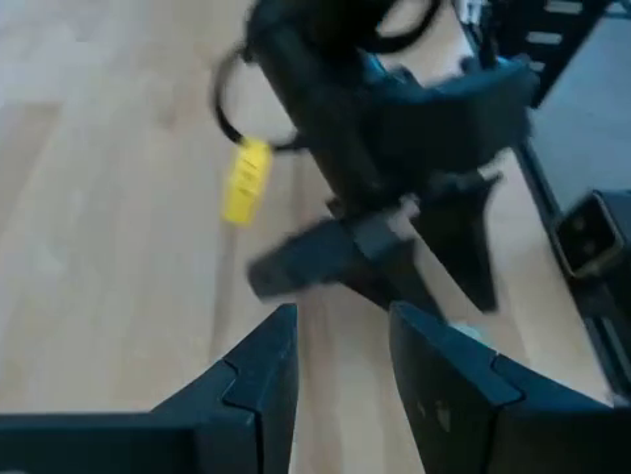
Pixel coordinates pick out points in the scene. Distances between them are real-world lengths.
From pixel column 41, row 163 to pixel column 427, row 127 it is 270 mm.
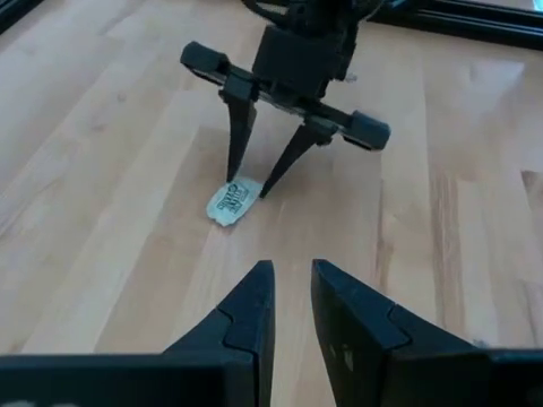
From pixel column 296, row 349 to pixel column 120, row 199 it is 193 mm.
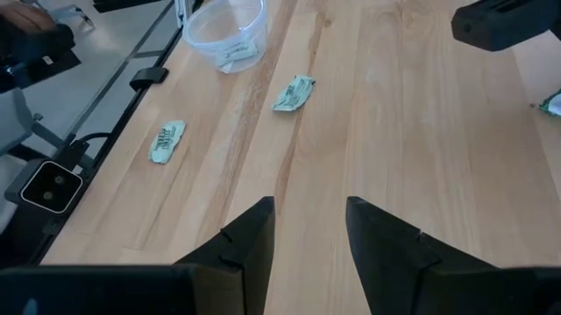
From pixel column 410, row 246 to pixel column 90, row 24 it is 3851 mm.
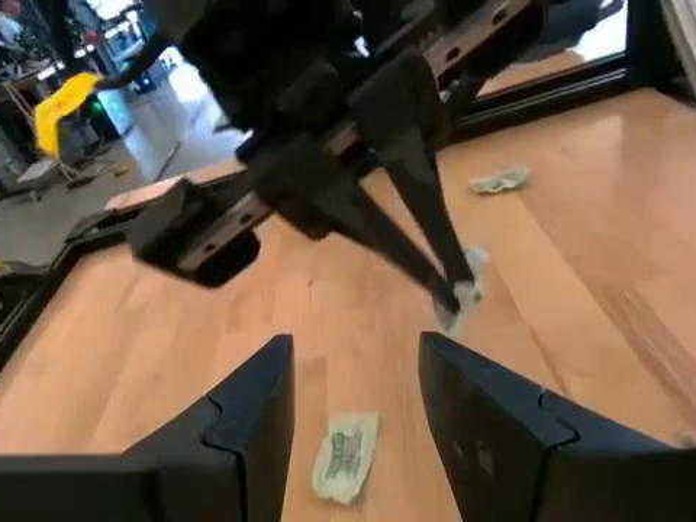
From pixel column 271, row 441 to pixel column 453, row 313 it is 89 mm.
